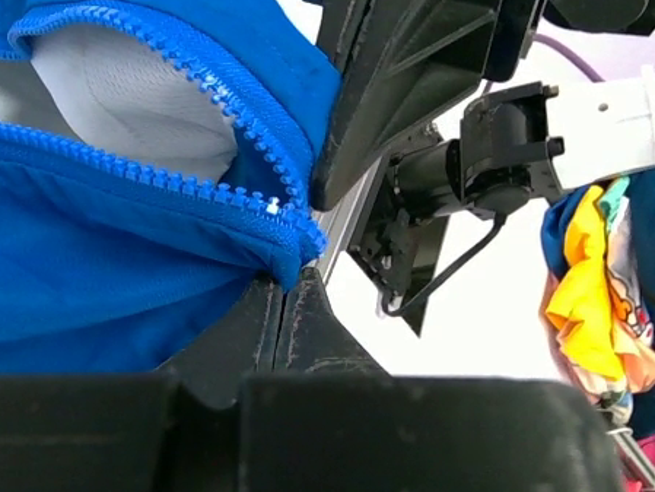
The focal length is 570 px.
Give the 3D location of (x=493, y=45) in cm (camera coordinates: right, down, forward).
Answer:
(5.2, -6.3, 17.7)

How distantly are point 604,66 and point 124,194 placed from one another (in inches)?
25.67

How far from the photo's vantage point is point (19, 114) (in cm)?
25.7

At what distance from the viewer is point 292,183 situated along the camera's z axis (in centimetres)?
12.8

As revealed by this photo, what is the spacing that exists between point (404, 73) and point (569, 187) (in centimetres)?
29.7

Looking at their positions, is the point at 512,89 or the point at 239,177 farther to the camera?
the point at 512,89

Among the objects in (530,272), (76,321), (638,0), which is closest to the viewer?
(76,321)

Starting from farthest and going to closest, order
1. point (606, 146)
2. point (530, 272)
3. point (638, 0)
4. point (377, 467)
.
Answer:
1. point (530, 272)
2. point (606, 146)
3. point (638, 0)
4. point (377, 467)

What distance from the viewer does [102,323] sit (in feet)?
0.560

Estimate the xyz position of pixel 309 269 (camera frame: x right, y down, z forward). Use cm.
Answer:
(-0.4, 0.6, 14.0)

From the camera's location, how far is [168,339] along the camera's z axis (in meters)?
0.168

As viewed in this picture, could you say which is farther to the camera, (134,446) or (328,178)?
(328,178)

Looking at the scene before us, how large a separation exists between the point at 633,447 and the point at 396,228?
55.4cm

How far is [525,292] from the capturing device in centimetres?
70.1

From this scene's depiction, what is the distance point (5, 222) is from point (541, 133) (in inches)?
13.80

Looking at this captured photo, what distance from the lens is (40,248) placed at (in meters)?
0.162

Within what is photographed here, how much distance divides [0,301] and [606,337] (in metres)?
0.694

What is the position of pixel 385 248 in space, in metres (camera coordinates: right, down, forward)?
(0.049, 0.002, 0.483)

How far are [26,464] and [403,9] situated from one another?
0.125 m

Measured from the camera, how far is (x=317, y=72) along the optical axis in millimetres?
131

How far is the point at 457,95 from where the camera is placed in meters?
0.174

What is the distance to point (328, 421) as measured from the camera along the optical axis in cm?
3.3

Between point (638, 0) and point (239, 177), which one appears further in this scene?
point (638, 0)
